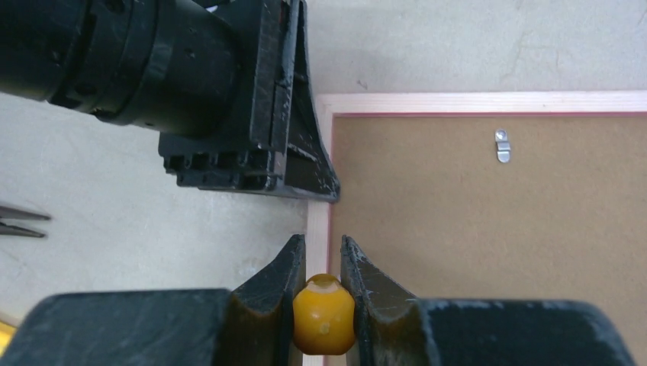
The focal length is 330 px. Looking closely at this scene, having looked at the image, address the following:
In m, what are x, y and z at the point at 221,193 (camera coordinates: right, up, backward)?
(-0.083, -0.004, -0.253)

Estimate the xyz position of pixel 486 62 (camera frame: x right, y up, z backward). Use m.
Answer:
(0.115, 0.092, -0.242)

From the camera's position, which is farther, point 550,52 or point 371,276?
point 550,52

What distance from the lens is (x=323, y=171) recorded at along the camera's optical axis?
209 millimetres

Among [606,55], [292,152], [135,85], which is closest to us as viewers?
[135,85]

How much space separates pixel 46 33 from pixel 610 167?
0.288 meters

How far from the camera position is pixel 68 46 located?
0.313ft

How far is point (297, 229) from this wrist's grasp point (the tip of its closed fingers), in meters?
0.097

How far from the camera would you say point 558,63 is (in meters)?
0.235

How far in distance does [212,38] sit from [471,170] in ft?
0.577

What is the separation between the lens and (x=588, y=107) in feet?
0.695

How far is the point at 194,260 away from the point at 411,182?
0.556ft

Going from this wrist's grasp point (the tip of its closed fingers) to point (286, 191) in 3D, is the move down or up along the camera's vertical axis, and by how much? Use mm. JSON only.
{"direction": "up", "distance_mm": 24}

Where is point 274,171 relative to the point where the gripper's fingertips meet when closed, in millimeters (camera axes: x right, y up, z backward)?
(-21, 33, 11)

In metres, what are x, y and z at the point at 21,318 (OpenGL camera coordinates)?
(-0.242, -0.103, -0.257)

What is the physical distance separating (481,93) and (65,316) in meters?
0.242

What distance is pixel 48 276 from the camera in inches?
10.24

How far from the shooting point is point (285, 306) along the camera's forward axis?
0.251ft

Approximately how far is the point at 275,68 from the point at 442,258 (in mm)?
157

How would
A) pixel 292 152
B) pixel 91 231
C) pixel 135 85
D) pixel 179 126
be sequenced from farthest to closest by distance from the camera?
pixel 91 231
pixel 292 152
pixel 179 126
pixel 135 85

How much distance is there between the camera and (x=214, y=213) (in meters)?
0.251

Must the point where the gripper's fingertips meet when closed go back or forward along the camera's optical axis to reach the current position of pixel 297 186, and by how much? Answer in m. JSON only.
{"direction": "forward", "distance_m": 0.033}

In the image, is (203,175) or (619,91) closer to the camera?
(203,175)

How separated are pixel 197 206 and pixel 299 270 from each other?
0.178 m

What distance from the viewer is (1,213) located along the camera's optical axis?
0.267m

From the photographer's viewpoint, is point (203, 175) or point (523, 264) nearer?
point (203, 175)

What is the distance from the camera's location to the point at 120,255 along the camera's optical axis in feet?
0.838
